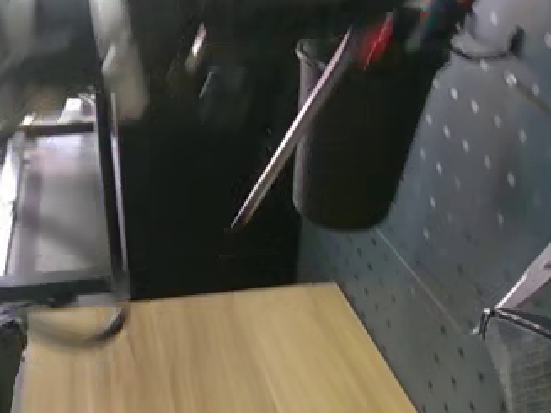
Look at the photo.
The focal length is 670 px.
Prompt: Depth-wise, which is further back, pixel (x=506, y=278) or pixel (x=353, y=383)?
Response: pixel (x=353, y=383)

Prompt: How far is pixel (x=353, y=383) away from pixel (x=506, y=278)?
Response: roughly 0.170 meters

Prompt: what is distance between pixel (x=521, y=354) and pixel (x=36, y=410)
Response: roughly 0.446 meters

